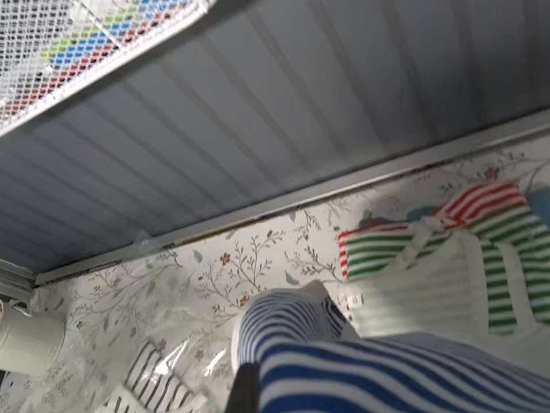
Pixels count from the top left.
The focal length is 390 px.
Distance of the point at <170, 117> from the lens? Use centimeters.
46.0

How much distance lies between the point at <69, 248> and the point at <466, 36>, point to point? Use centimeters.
73.9

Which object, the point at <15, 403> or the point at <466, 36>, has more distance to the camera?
point at <15, 403>

